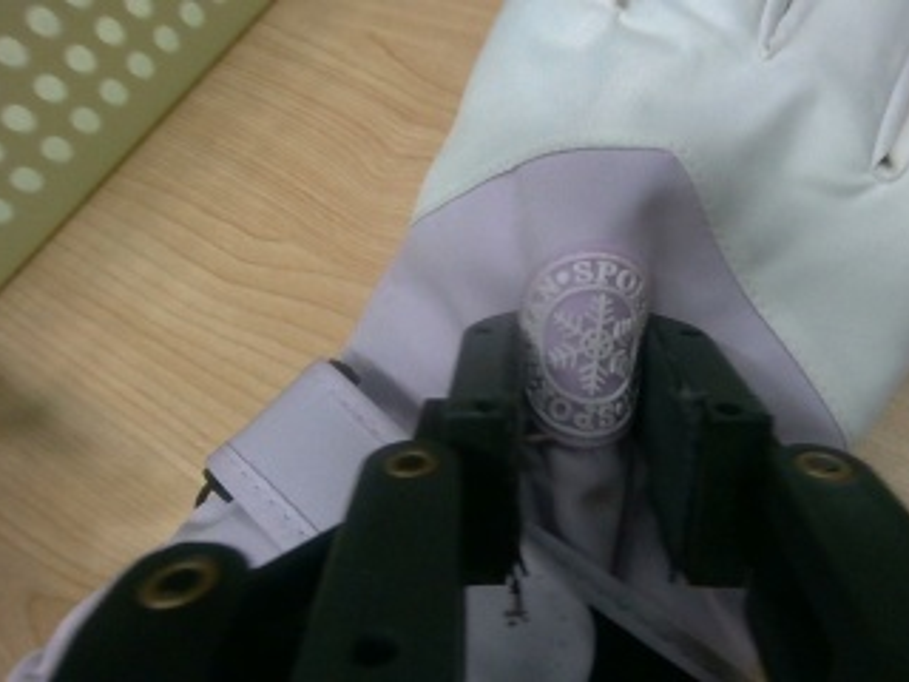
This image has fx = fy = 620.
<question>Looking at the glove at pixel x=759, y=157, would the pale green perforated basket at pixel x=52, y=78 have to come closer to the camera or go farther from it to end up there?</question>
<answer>closer</answer>
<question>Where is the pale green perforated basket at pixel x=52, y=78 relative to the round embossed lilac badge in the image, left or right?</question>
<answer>left</answer>
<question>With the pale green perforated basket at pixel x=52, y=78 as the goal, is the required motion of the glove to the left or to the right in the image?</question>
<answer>left</answer>
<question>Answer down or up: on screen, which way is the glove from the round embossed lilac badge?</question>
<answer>up</answer>
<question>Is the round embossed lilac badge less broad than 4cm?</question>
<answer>yes</answer>
